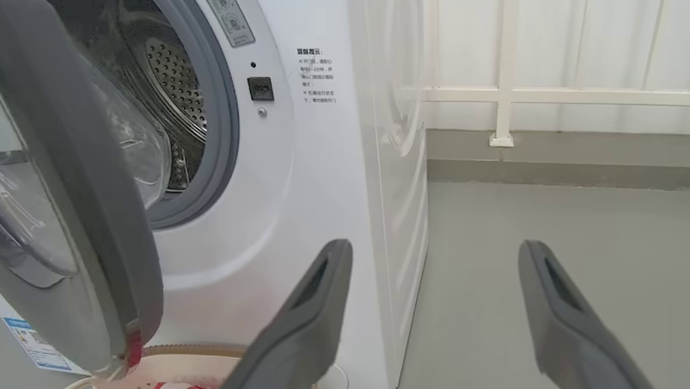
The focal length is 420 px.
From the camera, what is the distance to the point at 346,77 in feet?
1.232

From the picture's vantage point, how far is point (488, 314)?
752 millimetres

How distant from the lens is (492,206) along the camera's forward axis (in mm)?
1129

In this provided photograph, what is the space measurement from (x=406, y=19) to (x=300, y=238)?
0.334 meters

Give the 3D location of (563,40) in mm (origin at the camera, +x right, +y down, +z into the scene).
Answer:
(671, -483, 1242)

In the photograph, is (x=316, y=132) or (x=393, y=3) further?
(x=393, y=3)

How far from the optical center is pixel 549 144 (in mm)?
1272

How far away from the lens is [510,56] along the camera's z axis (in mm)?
1179

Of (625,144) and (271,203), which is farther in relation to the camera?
(625,144)

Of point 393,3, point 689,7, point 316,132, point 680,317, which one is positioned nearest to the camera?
point 316,132

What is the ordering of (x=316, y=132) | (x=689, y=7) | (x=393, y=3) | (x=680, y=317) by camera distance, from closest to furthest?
1. (x=316, y=132)
2. (x=393, y=3)
3. (x=680, y=317)
4. (x=689, y=7)

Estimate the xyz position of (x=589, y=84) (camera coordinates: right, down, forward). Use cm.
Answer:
(77.4, -35.4, 125.6)

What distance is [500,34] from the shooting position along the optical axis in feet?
4.208

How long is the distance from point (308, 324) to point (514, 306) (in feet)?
2.547

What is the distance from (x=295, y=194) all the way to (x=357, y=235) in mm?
76

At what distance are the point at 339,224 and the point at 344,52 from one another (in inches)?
6.73

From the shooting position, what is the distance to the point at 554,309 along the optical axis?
7.9 centimetres

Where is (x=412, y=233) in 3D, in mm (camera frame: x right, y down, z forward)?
(113, 67, 712)

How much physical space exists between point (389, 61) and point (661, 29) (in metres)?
1.024

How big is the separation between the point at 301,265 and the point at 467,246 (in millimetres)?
579

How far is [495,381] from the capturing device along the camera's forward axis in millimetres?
618

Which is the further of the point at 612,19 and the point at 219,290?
the point at 612,19

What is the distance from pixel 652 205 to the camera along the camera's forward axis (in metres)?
1.016
